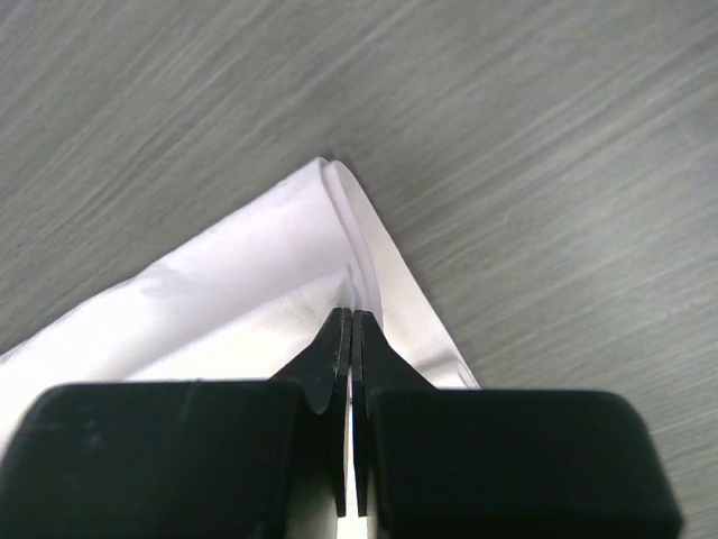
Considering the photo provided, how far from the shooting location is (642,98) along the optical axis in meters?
0.177

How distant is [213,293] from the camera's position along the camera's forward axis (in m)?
0.237

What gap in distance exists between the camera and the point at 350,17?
0.639ft

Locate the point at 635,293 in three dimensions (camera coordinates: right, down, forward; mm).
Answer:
(122, 11, 194)

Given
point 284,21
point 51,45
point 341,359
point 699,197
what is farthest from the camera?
point 51,45

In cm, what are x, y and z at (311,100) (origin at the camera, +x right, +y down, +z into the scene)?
(-2.3, -7.9, 20.7)

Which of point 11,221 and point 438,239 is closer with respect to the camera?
point 438,239

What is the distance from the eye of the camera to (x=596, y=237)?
0.192m

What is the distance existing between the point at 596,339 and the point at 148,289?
23.2cm

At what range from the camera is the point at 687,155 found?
0.178 m

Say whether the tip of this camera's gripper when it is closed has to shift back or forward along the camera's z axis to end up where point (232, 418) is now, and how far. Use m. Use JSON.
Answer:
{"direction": "back", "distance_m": 0.116}

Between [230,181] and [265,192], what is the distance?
20 millimetres

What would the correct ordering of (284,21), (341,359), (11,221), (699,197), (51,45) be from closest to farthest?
(341,359)
(699,197)
(284,21)
(51,45)
(11,221)

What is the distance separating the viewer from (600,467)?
3.1 cm

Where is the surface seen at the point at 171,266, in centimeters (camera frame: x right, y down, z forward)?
(-10.4, -0.1, 24.0)

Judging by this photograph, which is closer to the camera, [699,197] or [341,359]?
[341,359]

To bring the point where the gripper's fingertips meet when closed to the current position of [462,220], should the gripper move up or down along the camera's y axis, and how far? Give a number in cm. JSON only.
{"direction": "up", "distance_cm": 4.0}

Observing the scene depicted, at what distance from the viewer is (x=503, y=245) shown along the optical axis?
202 millimetres

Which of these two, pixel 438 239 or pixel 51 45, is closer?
pixel 438 239

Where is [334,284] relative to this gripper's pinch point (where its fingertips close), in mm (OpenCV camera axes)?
(-10, -10, 69)

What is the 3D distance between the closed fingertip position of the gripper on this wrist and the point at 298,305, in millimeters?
83

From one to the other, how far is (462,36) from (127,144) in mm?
177

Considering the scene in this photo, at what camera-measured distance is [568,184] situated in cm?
19.0

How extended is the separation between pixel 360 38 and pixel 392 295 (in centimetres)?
11.9

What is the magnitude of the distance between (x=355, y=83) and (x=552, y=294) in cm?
13.3

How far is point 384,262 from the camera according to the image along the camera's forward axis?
0.215 m

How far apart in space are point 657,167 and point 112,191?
10.53 inches
